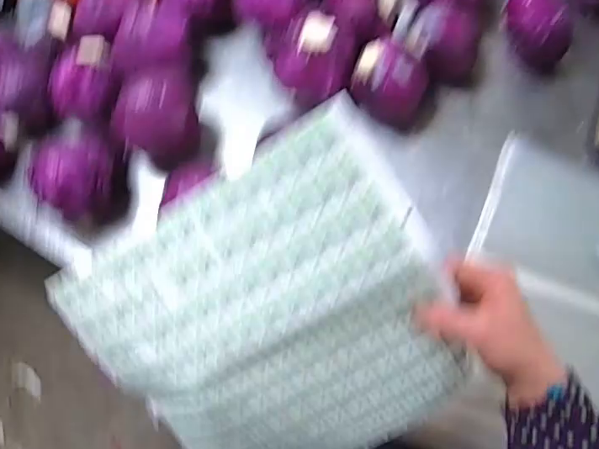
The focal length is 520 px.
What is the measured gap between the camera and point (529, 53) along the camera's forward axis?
2.309 ft

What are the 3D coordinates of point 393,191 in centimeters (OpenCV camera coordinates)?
(12.9, -4.4, 70.4)

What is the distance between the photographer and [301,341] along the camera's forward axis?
1.240ft

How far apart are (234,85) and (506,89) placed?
1.398 ft

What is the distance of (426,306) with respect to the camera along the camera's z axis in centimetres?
37.1

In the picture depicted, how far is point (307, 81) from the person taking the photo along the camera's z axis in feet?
2.214

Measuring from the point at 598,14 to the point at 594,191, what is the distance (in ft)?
1.225

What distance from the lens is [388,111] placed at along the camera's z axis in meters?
0.666

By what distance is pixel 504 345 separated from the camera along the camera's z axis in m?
0.355

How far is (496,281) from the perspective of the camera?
37.2cm

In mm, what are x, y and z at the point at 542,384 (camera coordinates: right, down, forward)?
(188, 126, 354)

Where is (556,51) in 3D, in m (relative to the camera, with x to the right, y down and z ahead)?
(0.402, -0.248, 0.691)

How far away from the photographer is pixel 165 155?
684 millimetres

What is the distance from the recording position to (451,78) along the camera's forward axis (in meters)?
0.720
